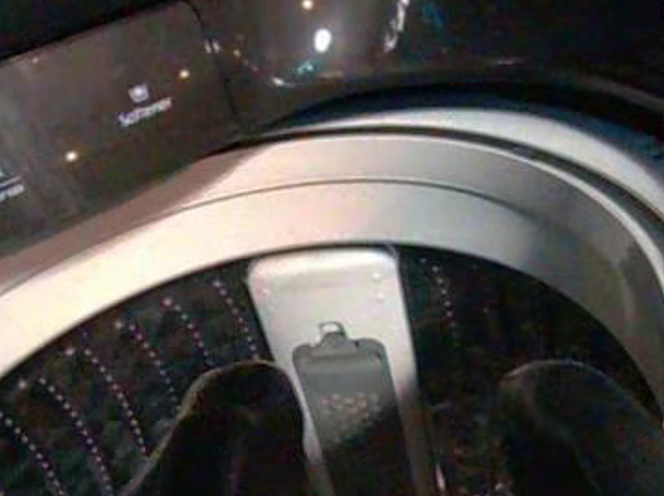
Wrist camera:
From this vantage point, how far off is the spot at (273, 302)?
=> 51.0 centimeters
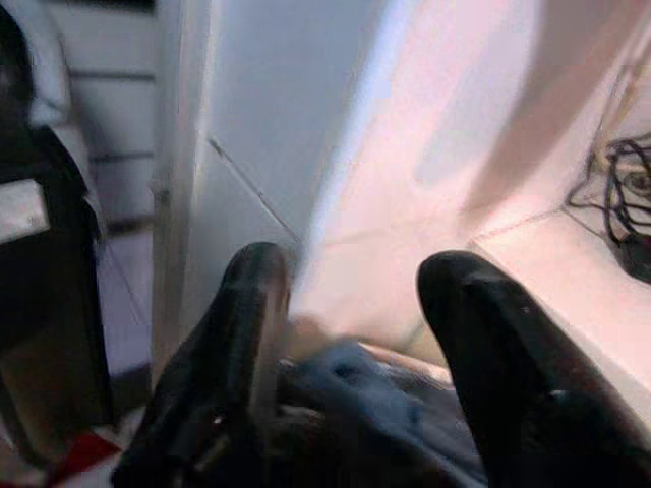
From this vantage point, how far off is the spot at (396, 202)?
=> 27.4 centimeters
